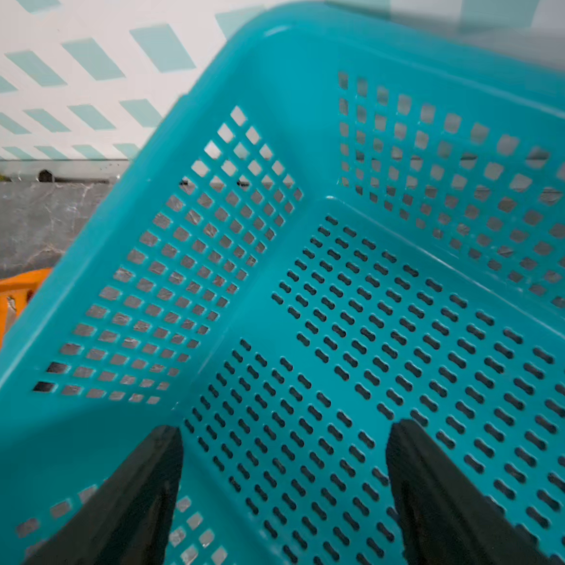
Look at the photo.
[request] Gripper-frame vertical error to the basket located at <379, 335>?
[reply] down 1.5 inches
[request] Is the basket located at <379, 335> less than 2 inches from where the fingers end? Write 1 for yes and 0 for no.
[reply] 0
